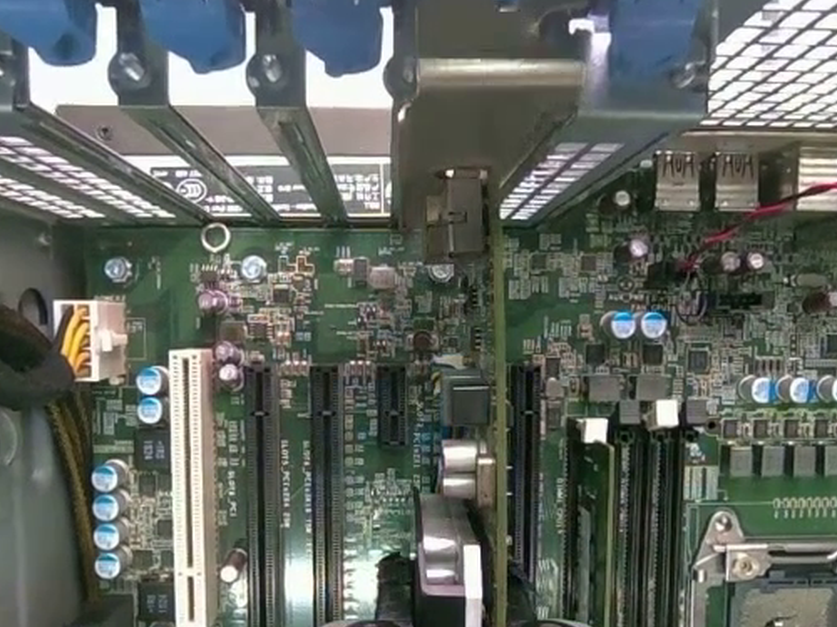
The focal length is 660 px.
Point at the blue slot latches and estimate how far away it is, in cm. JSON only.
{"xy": [196, 9], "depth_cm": 8.3}
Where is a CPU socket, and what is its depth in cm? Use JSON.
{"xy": [799, 611], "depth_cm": 21.5}
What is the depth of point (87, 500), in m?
0.205
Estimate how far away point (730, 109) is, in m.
0.156
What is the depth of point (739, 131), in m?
0.171
